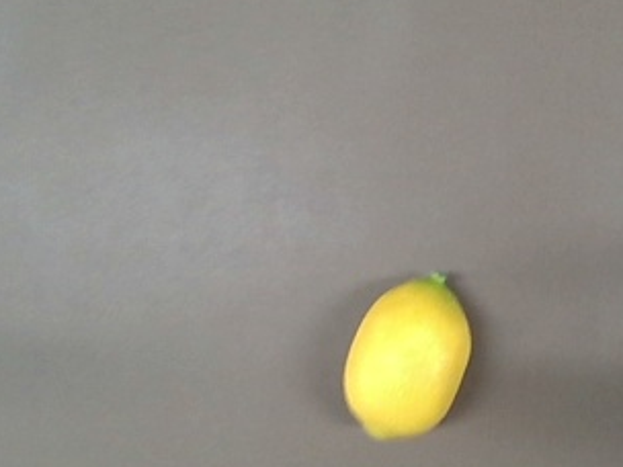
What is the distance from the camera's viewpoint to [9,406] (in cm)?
49.7

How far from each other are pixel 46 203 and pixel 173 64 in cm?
11.4

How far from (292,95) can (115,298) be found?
0.160m

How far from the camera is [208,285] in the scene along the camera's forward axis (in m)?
0.479

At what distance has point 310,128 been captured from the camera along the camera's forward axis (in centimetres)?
47.0

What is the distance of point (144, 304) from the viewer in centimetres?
48.4

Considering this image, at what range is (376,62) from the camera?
1.522ft

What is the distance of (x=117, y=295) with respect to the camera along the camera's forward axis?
1.597 feet

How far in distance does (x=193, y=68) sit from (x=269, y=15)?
5.5cm

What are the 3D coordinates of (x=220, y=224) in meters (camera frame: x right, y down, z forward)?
(-0.053, -0.005, 0.478)

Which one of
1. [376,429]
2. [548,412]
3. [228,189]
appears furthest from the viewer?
[228,189]

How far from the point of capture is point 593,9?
17.51 inches

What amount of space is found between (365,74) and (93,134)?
16.7cm

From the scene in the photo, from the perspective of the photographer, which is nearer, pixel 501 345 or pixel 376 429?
pixel 376 429

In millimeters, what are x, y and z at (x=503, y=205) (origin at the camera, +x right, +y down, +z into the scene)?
(111, -16, 452)

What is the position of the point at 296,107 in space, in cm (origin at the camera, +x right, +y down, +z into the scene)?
(-0.8, -7.4, 47.1)

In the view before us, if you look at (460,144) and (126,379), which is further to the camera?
(126,379)

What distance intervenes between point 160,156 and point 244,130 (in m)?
0.053

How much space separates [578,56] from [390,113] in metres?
0.113

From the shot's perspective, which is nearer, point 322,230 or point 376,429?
point 376,429

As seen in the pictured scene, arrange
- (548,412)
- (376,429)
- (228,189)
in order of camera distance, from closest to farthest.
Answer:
(376,429) < (548,412) < (228,189)

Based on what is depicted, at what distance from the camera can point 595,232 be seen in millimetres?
444

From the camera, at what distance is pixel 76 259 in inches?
19.32
